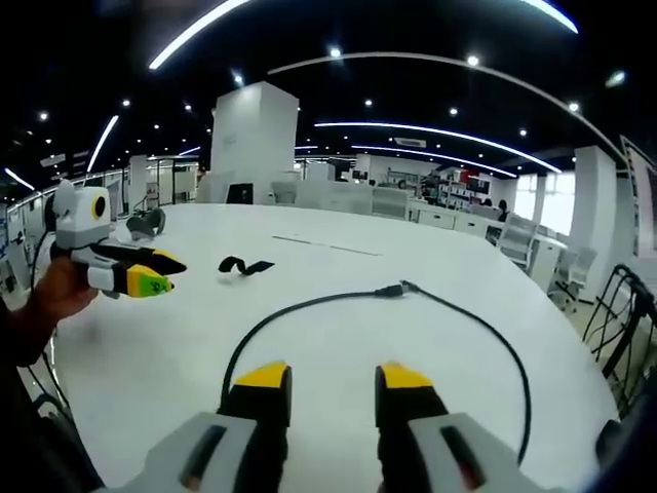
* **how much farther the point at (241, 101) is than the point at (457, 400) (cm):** 226.3
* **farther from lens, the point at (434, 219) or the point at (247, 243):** point at (434, 219)
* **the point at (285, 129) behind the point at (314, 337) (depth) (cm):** 285.2
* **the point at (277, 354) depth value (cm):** 19.5
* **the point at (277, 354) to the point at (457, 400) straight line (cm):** 17.5
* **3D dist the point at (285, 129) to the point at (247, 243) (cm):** 339.3
